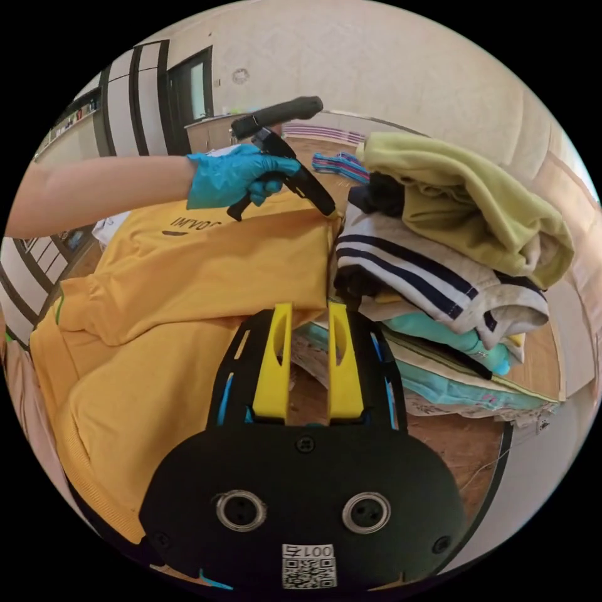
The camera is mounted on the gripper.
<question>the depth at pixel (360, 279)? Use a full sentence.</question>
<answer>The distance between the lens and pixel (360, 279) is 17.9 cm.</answer>
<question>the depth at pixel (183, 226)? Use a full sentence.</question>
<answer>The distance between the lens and pixel (183, 226) is 32.7 cm.</answer>
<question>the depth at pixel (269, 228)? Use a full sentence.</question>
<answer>The distance between the lens and pixel (269, 228) is 30.8 cm.</answer>
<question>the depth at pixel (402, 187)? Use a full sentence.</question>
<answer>The distance between the lens and pixel (402, 187) is 14.8 cm.</answer>
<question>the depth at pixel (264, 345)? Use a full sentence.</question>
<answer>The distance between the lens and pixel (264, 345) is 8.4 cm.</answer>
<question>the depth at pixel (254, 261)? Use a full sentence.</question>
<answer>The distance between the lens and pixel (254, 261) is 26.2 cm.</answer>
